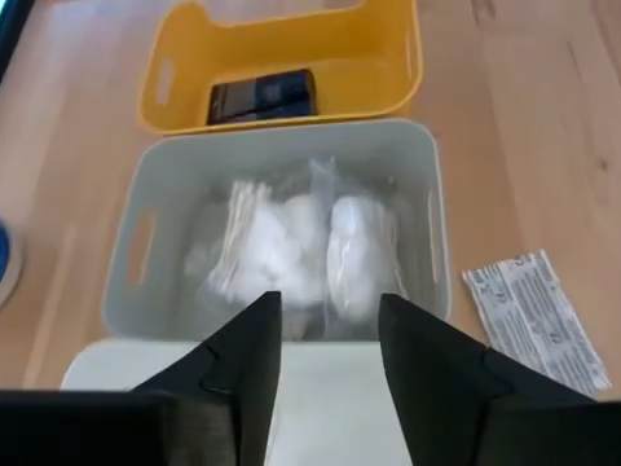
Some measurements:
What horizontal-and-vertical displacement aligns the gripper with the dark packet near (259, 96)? Left: 1.5 in and up: 1.8 in
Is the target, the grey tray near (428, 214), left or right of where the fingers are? Right
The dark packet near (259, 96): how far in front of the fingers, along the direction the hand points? 11.4 in
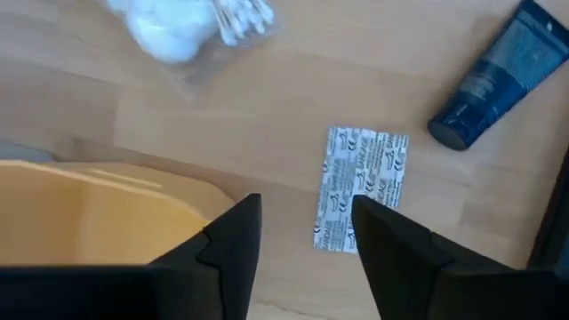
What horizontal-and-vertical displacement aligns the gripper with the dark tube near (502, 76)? Right: 4.7 in and up: 1.7 in
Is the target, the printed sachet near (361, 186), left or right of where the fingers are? Right
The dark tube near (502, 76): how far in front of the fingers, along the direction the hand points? 3.1 in
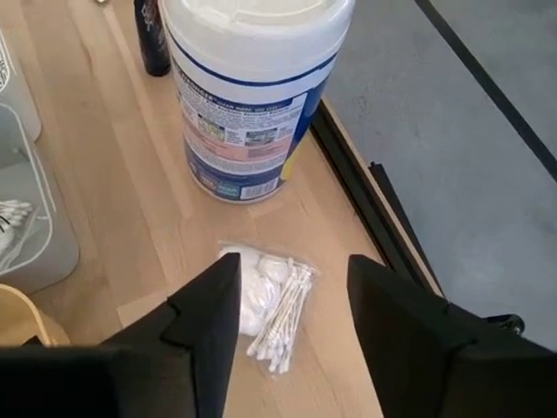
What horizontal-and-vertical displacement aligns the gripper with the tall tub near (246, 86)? Left: 0.8 in and up: 1.8 in
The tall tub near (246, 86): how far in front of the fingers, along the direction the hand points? 4.6 in
